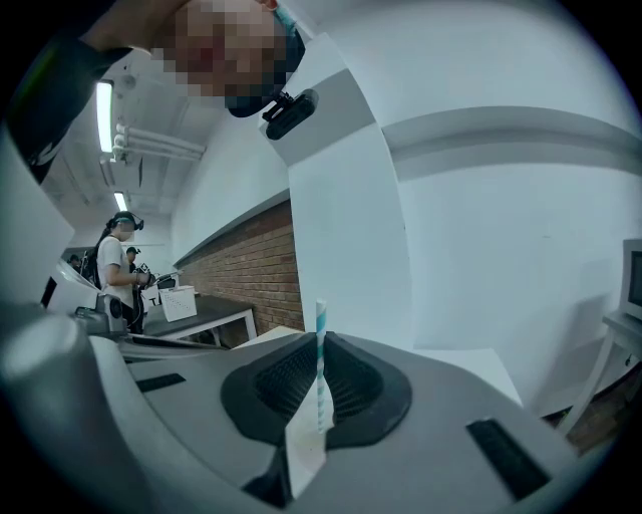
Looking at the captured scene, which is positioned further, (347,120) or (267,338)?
(267,338)

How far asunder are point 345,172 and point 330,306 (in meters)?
0.452

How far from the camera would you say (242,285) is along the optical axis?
1.187m

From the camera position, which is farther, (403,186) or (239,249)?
(239,249)

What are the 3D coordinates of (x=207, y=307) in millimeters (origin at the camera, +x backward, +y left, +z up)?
(-1074, 990, -449)

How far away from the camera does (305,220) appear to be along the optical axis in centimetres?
55.0

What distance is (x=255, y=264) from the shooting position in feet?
3.481

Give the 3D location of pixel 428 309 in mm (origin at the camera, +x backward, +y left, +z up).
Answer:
(-476, -392, -202)

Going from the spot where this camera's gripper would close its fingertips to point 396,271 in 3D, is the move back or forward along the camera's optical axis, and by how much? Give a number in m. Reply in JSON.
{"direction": "forward", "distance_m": 0.279}

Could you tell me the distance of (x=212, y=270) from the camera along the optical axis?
5.270ft

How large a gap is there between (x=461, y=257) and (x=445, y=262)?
6.0cm

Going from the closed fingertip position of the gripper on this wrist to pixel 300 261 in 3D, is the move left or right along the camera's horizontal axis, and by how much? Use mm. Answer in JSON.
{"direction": "left", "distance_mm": 79}

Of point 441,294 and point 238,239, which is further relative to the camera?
point 238,239

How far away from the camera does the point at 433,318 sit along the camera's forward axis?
0.465 metres

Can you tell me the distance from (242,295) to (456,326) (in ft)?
4.674

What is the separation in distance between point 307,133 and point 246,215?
0.679 m

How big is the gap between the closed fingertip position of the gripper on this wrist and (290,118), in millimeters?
242

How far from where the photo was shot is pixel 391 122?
37.2 centimetres

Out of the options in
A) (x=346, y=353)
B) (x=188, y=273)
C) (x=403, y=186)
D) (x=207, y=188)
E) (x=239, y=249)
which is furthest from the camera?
(x=188, y=273)

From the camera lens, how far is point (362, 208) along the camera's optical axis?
42.9 cm

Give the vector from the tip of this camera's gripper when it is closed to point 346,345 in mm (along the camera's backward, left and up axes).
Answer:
(20, -22, -4)

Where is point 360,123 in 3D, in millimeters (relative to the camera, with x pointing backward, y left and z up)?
(-396, -123, 429)

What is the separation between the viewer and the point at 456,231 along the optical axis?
1.373 ft

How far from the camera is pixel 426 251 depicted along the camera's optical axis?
480 mm

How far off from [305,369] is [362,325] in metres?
0.408

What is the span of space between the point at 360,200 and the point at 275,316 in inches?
35.37

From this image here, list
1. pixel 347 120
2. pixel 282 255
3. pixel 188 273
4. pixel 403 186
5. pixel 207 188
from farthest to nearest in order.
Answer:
pixel 188 273 > pixel 207 188 > pixel 282 255 > pixel 403 186 > pixel 347 120
